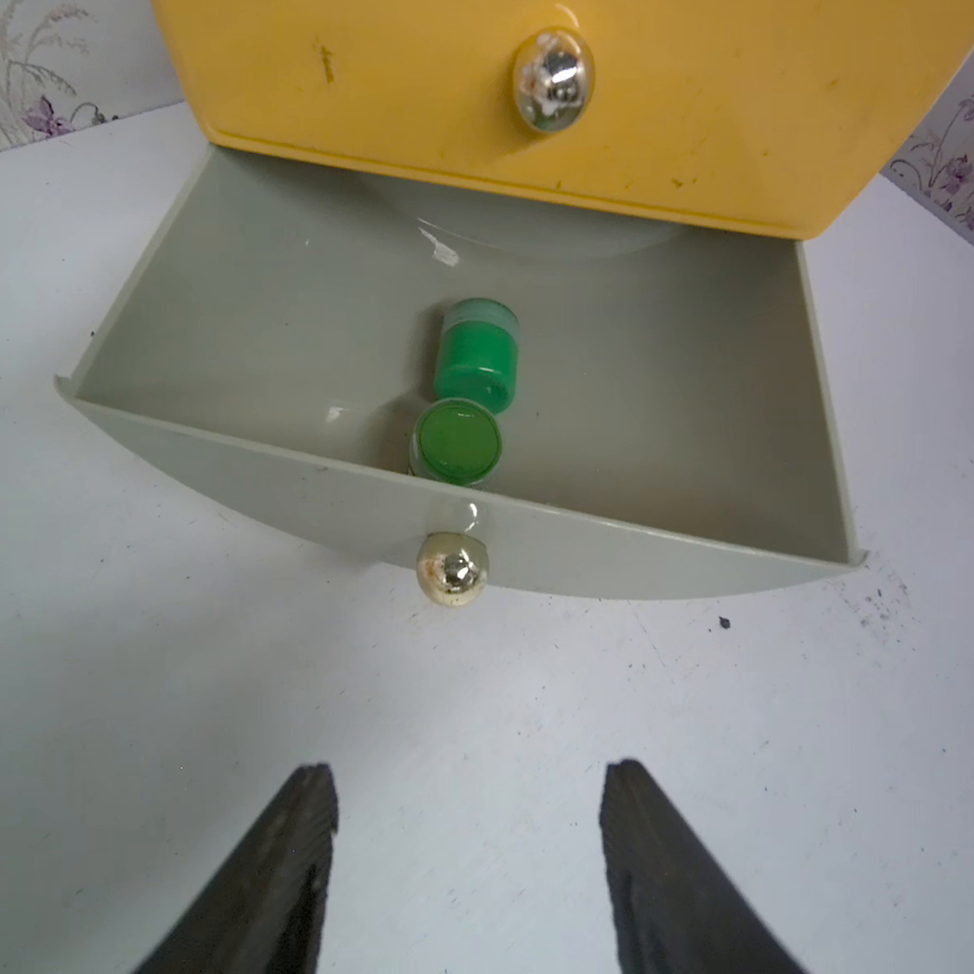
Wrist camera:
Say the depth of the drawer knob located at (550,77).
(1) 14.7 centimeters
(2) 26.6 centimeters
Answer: (1)
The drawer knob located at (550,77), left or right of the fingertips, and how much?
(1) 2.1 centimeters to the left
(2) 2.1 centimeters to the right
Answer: (2)
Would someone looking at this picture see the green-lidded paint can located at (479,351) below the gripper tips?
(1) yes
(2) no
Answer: (2)
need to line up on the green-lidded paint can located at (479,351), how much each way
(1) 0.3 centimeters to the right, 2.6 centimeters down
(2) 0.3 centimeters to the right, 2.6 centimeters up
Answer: (2)
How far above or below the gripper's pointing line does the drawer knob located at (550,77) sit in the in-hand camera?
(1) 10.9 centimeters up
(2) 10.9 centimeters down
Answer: (1)
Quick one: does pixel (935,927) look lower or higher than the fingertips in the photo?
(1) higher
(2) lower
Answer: (2)
